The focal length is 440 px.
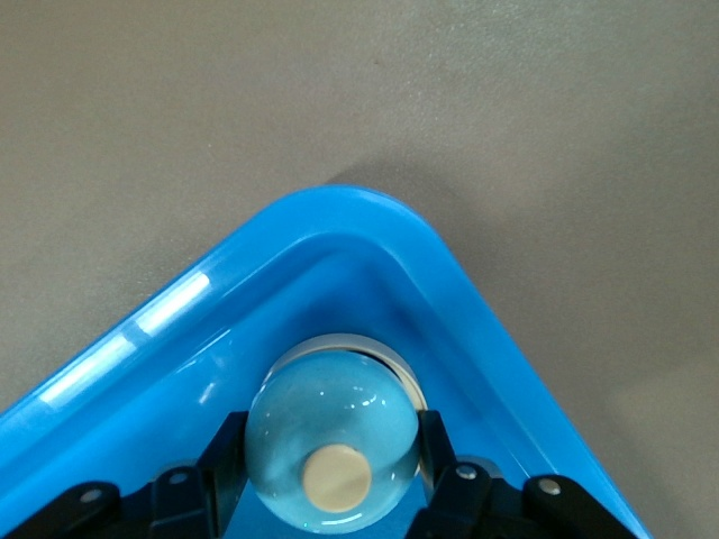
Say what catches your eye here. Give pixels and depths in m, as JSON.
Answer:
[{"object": "light blue bell", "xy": [326, 432], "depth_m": 0.120}]

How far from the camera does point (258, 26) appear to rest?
139mm

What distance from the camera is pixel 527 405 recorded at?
0.421 ft

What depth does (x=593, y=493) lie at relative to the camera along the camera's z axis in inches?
5.29

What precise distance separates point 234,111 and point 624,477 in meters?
0.201

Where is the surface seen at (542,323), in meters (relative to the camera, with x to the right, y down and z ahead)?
(0.065, 0.019, 0.157)

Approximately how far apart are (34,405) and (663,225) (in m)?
0.214

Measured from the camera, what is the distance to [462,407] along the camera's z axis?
6.41 inches

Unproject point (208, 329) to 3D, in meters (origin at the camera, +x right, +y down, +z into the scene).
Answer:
(-0.051, 0.020, 0.145)

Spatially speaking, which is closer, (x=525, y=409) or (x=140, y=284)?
(x=525, y=409)

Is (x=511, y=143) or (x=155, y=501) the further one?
(x=511, y=143)

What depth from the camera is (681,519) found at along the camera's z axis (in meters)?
0.173

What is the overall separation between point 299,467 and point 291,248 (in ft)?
0.200

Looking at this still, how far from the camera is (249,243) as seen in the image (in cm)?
12.2

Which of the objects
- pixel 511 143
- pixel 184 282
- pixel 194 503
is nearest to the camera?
pixel 194 503

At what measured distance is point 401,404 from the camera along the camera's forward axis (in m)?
0.131

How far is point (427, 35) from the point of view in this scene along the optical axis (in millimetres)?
139

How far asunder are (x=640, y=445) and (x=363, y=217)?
144mm
